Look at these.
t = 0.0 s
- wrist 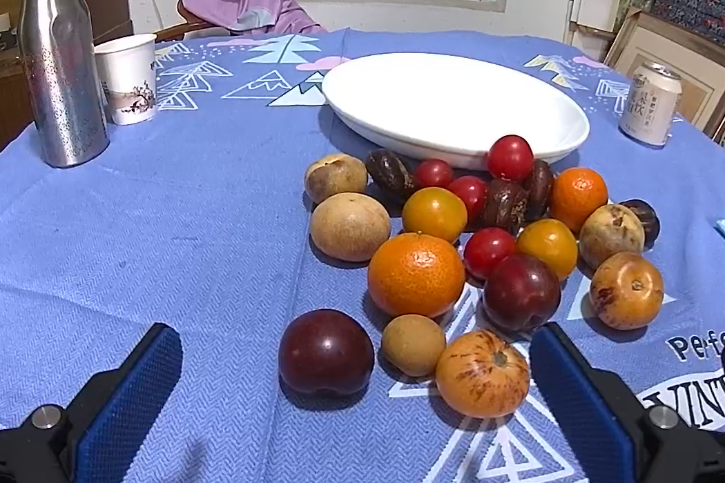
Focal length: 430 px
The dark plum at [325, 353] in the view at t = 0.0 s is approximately four centimetres in width.
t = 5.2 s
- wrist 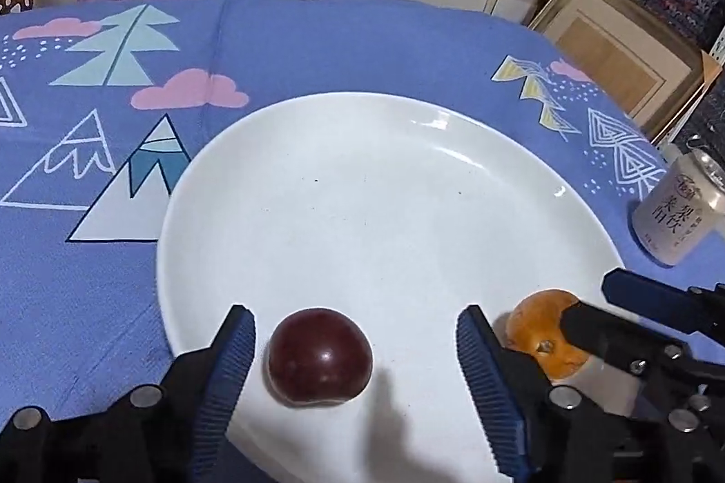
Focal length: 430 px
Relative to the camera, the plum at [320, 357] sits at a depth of fourteen centimetres.
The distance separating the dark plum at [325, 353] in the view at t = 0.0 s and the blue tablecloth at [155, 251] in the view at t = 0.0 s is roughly fourteen centimetres.
